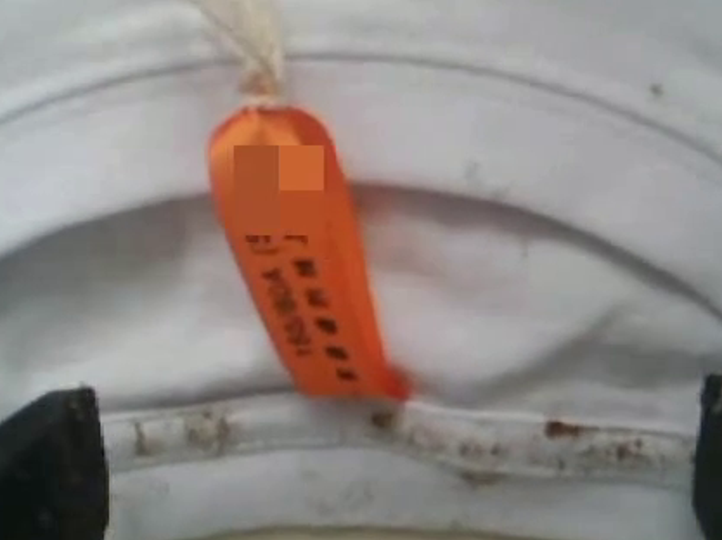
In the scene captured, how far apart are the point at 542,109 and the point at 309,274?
39mm

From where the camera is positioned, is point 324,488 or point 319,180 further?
point 324,488

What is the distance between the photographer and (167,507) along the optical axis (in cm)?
14.5

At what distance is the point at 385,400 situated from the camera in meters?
0.131

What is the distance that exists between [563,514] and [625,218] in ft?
0.168

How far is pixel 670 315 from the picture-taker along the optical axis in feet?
0.406

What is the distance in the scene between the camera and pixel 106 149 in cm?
12.0

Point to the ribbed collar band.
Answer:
(409, 473)

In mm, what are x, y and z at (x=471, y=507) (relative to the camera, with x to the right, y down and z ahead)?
(18, 38, 140)

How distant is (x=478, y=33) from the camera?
4.48 inches

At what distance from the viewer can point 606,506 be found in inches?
5.45

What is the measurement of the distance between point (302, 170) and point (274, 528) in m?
0.069

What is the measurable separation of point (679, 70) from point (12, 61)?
0.092 meters

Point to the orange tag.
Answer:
[296, 248]

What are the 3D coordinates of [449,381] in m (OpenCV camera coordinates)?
(0.013, 0.017, 0.128)

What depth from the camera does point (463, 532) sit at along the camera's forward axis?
0.473 feet

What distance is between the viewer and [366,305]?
11.9 centimetres
